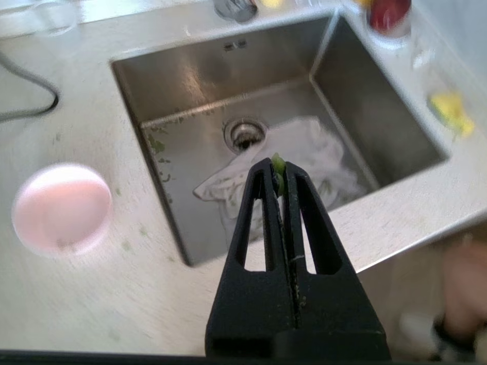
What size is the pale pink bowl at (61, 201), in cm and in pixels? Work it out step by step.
Physical size ≈ 13.0 cm
Edge pixels: (61, 163), (61, 256)
Size in pixels = 256 − 163 = 93 px
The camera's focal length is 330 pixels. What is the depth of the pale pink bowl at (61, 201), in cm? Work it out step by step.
Depth = focal length × physical size / size in pixels = 330 × 13.0 / 93 = 46.1 cm
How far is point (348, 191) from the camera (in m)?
0.787
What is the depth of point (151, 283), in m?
0.452
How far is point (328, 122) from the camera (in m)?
0.888
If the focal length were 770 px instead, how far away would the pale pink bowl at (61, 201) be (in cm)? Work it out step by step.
Depth = focal length × physical size / size in pixels = 770 × 13.0 / 93 = 107.6 cm
